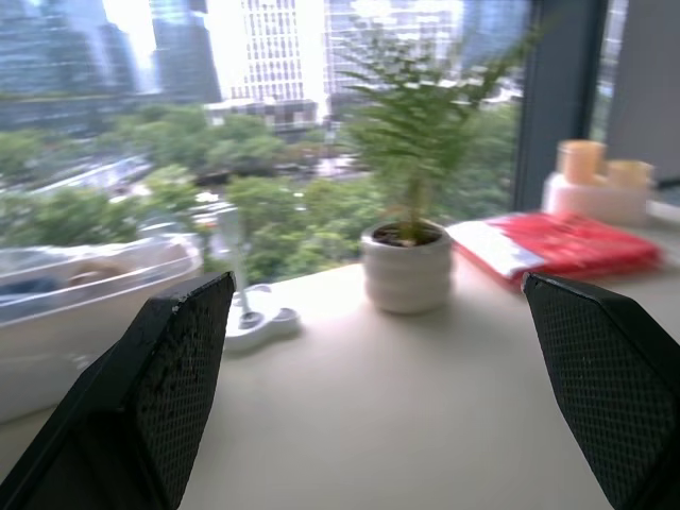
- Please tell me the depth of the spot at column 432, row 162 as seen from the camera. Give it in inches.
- The spot at column 432, row 162 sits about 17.3 inches away.
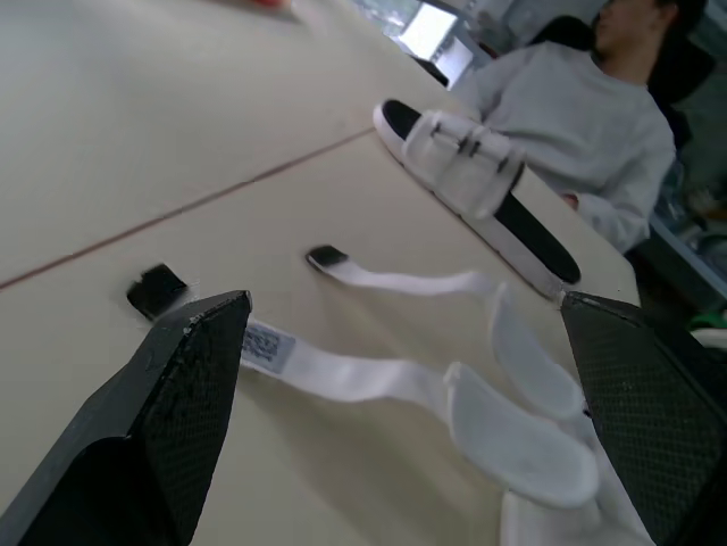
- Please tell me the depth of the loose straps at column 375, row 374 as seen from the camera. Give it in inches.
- The loose straps at column 375, row 374 sits about 7.4 inches away.
